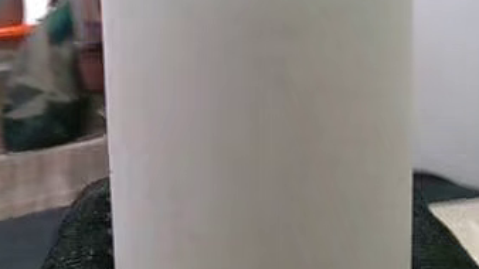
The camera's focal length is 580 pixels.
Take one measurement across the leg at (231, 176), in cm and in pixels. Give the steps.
True span ≈ 3.1 cm
Endpoints: (111, 176), (410, 176)
Span in the image = 410 - 111 = 299 px
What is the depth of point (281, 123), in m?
0.054
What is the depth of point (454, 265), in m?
0.066
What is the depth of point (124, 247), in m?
0.060
